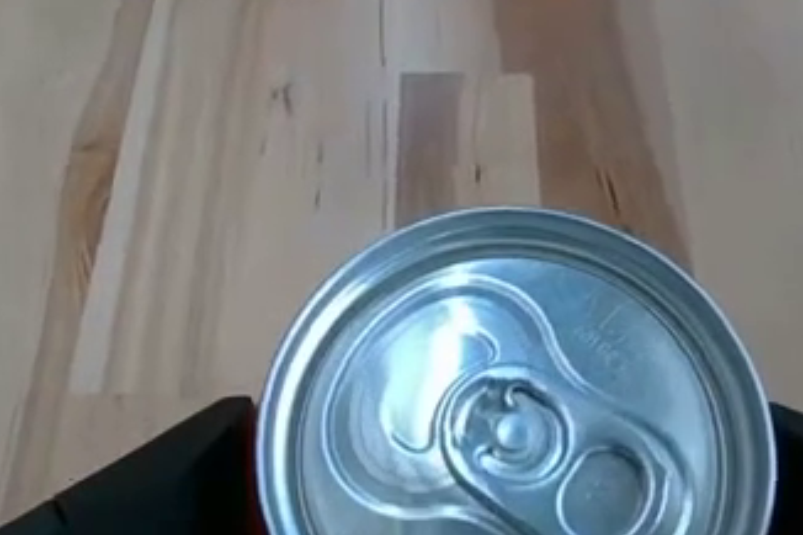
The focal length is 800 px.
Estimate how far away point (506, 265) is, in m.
0.091
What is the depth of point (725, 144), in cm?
25.5
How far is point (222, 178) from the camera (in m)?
0.249
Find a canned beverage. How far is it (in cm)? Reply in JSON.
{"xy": [513, 457], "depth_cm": 8.1}
